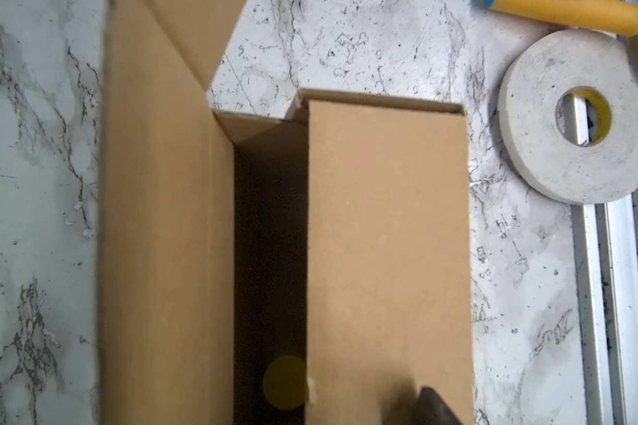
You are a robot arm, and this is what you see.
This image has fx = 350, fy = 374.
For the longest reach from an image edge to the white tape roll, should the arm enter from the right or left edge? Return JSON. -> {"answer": "left"}
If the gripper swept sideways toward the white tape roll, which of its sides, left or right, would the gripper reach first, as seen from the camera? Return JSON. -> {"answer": "left"}
